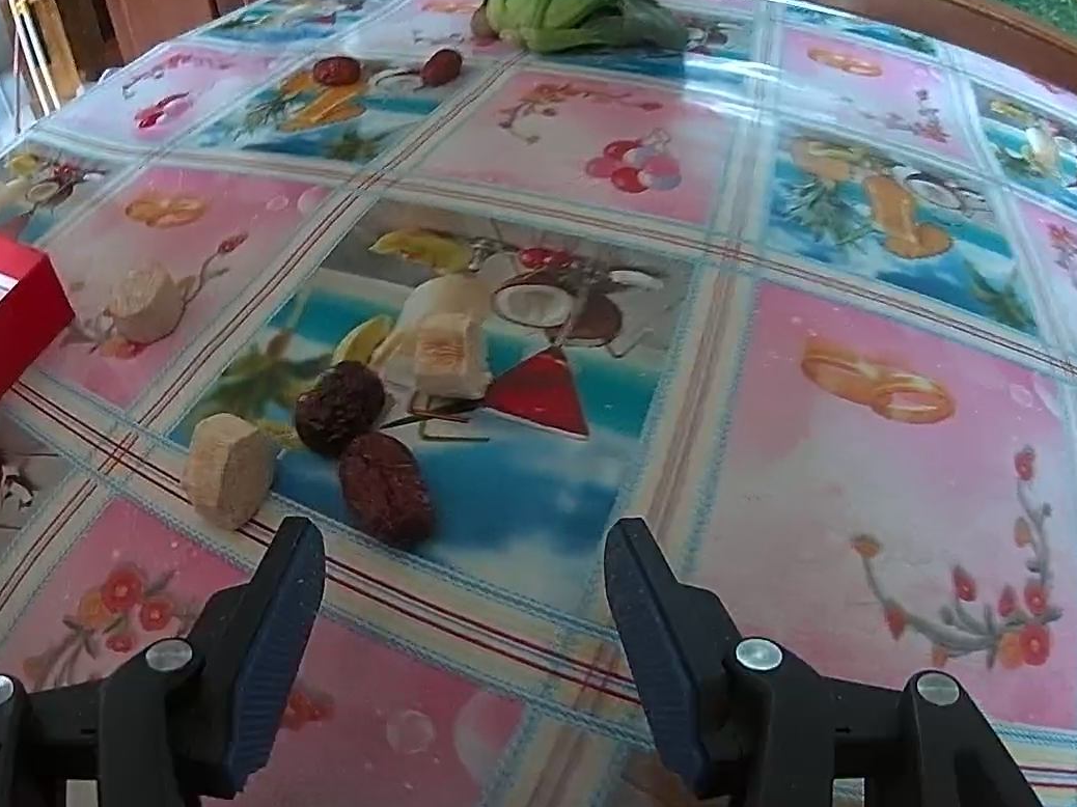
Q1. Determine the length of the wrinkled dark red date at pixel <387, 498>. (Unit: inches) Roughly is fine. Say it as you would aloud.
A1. One inch

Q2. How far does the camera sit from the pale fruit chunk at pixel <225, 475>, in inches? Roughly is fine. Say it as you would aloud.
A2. Five inches

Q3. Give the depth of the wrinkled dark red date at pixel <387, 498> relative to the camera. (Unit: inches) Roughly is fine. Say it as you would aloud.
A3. Six inches

